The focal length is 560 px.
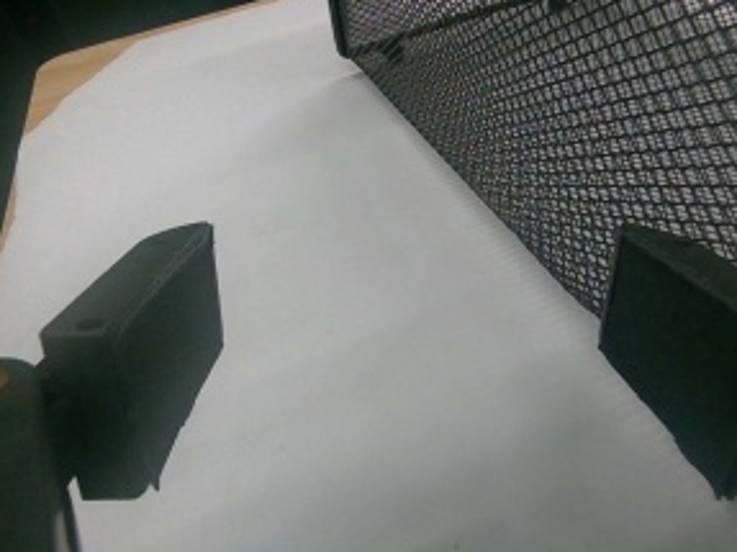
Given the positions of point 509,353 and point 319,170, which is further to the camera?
point 319,170

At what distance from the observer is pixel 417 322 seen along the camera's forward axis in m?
0.182

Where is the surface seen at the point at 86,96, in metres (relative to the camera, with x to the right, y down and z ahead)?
(-0.178, -0.113, 0.352)

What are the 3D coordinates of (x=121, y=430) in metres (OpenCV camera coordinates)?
(-0.033, 0.021, 0.076)

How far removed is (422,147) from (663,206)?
10.5 centimetres

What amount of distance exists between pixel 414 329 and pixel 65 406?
0.390 ft

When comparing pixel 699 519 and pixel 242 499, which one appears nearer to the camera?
pixel 699 519

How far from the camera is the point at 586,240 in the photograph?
0.192 m

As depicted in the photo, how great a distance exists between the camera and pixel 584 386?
0.510 feet

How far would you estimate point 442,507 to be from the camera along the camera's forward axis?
0.452 ft

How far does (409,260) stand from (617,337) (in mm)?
105

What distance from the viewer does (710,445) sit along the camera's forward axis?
81 mm

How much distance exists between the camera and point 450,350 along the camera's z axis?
6.75 inches

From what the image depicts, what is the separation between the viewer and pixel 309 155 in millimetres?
264

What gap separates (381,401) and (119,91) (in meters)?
0.289

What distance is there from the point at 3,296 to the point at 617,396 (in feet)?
0.743

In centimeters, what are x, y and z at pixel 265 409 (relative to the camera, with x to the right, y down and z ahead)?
(-3.0, 4.0, 16.6)

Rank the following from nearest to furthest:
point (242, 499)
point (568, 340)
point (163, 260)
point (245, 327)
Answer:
point (163, 260) → point (242, 499) → point (568, 340) → point (245, 327)

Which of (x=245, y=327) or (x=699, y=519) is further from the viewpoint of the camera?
(x=245, y=327)

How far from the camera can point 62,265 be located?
0.755ft

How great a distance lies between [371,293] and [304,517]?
78 mm

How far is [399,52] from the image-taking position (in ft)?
1.000

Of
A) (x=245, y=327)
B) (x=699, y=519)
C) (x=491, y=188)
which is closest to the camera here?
(x=699, y=519)
